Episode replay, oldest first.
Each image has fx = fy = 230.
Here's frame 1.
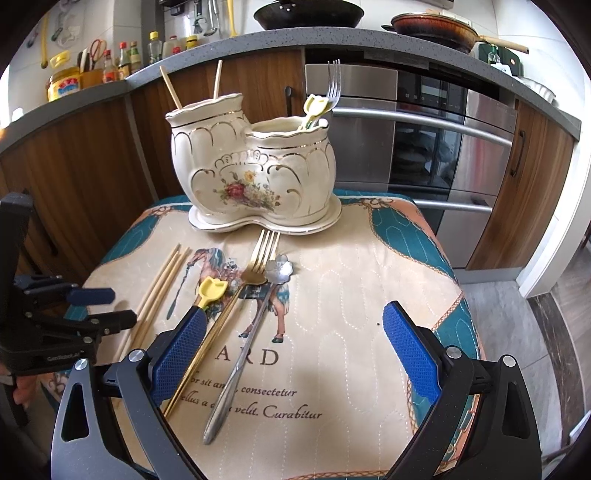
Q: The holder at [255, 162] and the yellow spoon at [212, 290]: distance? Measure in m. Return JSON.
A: {"answer_m": 0.121}
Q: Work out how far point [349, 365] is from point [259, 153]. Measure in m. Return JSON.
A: {"answer_m": 0.182}
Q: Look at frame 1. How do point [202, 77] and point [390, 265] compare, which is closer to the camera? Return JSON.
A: {"answer": "point [390, 265]"}
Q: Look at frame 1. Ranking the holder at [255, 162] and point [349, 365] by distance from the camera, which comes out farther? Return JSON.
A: {"answer": "holder at [255, 162]"}
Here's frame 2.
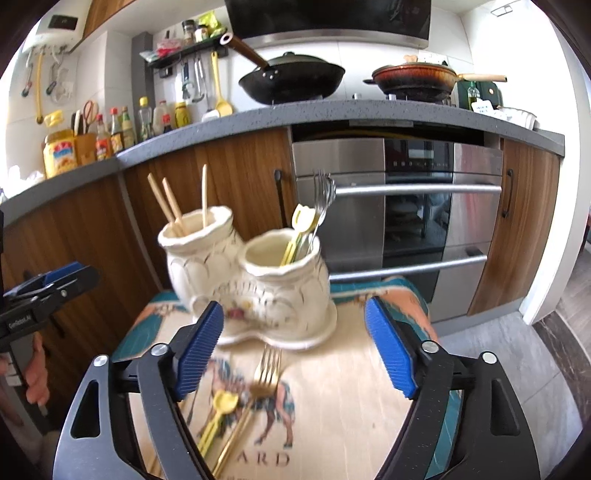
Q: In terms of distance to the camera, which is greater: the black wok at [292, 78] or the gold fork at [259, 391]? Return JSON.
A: {"answer": "black wok"}
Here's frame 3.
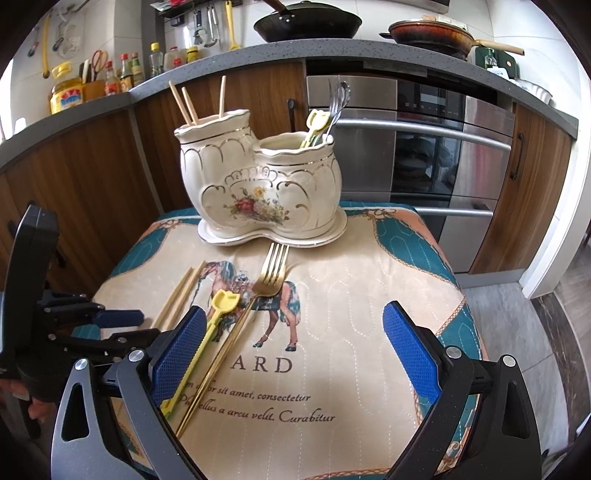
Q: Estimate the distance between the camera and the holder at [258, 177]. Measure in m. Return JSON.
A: {"answer_m": 0.206}
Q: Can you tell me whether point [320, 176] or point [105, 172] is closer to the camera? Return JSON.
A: {"answer": "point [320, 176]"}
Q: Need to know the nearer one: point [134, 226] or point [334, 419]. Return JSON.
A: {"answer": "point [334, 419]"}
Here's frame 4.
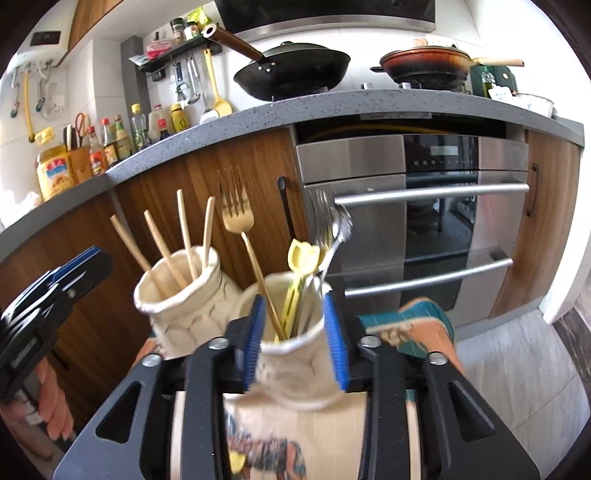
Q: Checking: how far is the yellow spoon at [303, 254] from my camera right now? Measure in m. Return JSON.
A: {"answer_m": 0.183}
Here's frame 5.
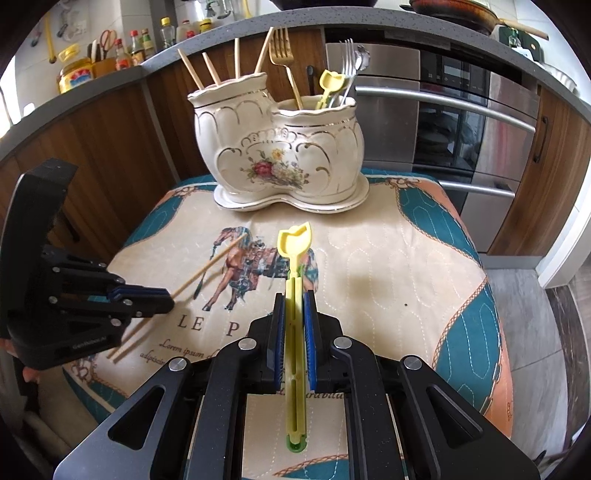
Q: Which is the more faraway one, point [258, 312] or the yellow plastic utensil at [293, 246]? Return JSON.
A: {"answer": "point [258, 312]"}
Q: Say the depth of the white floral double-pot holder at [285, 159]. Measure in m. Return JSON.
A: {"answer_m": 0.195}
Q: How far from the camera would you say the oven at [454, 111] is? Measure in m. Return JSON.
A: {"answer_m": 0.357}
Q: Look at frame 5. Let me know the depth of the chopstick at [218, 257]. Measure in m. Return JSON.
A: {"answer_m": 0.220}
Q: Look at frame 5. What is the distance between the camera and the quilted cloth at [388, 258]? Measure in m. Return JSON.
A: {"answer_m": 0.191}
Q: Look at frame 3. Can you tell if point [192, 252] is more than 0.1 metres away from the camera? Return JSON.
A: {"answer": true}
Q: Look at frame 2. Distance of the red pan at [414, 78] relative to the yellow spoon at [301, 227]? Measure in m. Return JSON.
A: {"answer_m": 0.664}
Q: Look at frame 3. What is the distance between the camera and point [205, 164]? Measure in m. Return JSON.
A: {"answer_m": 0.193}
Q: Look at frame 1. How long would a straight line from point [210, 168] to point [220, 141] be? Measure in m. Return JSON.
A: {"answer_m": 0.026}
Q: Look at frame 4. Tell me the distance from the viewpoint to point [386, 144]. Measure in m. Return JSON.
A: {"answer_m": 0.361}
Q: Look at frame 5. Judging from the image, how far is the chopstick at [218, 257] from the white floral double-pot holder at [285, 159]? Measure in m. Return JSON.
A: {"answer_m": 0.116}
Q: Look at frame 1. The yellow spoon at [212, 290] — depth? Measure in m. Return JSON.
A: {"answer_m": 0.194}
